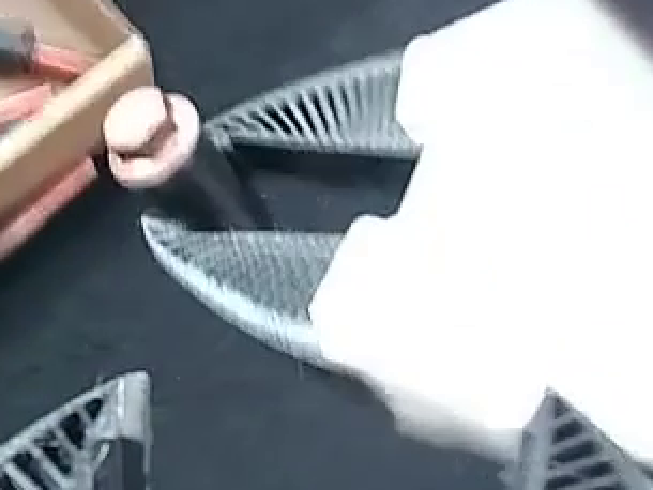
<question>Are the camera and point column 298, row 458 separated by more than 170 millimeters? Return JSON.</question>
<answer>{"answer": true}</answer>
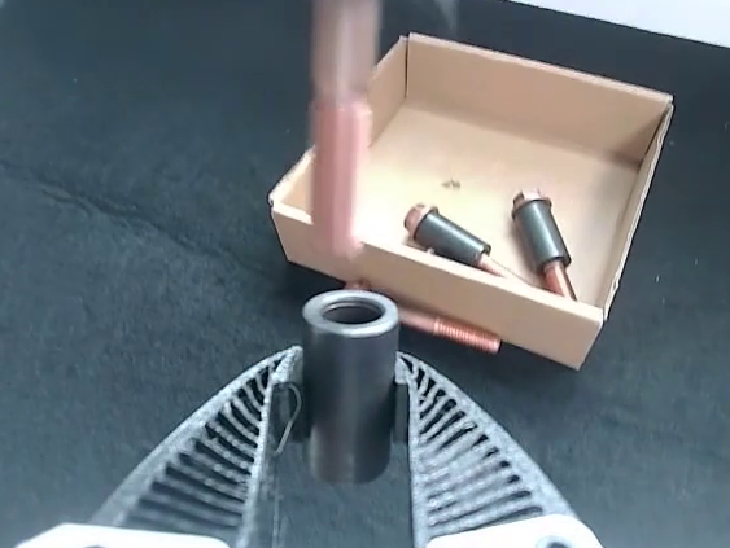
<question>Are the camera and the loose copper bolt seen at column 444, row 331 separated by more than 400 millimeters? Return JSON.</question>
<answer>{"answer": false}</answer>
